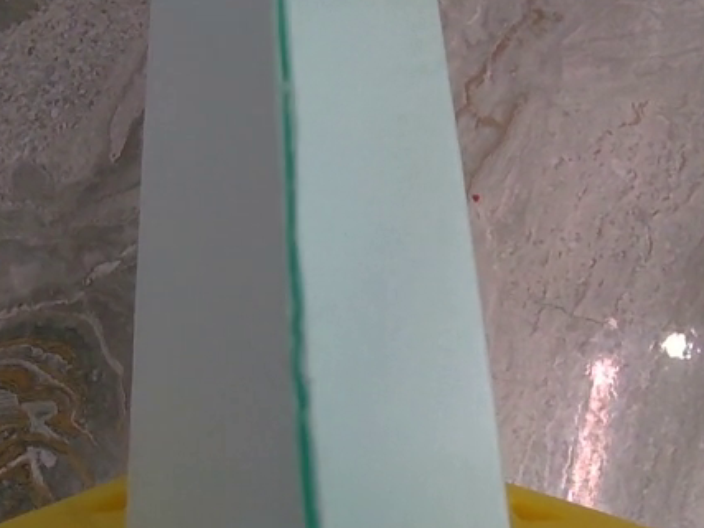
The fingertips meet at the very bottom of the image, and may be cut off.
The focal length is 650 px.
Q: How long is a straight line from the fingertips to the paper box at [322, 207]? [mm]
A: 47
